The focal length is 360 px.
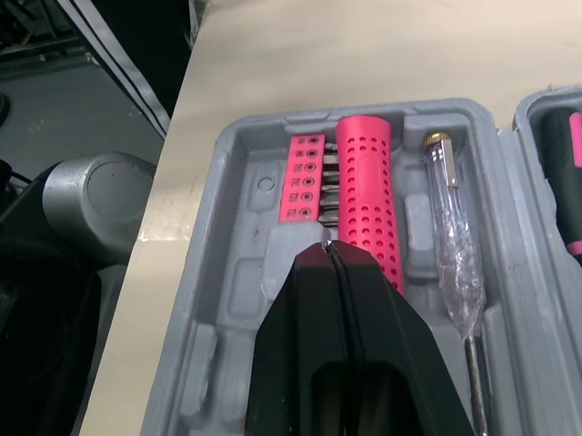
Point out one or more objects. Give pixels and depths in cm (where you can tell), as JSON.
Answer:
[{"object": "pink perforated handle", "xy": [367, 213], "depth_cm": 13.7}, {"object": "clear tester screwdriver", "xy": [453, 244]}, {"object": "pink bit strip", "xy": [307, 177], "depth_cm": 15.8}]

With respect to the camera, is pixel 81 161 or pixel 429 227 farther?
pixel 81 161

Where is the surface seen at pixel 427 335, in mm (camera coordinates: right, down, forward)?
(24, 21, 64)

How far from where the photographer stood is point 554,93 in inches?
5.98

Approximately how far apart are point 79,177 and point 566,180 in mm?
295

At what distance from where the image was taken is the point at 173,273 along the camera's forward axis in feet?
0.544

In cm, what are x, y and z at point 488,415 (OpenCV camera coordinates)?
(5.7, 5.8, 10.5)

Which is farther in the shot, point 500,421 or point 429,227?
point 429,227

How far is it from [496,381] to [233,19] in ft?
0.919

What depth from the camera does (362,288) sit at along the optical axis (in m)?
0.070

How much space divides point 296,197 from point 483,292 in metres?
0.079

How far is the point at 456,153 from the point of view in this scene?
0.504 ft

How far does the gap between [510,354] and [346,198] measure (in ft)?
0.247

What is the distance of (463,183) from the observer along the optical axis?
145mm

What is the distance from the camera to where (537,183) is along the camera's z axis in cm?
13.3

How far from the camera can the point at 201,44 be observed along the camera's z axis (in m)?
0.263

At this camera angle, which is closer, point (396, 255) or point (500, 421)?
point (500, 421)

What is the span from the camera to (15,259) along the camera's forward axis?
0.743ft
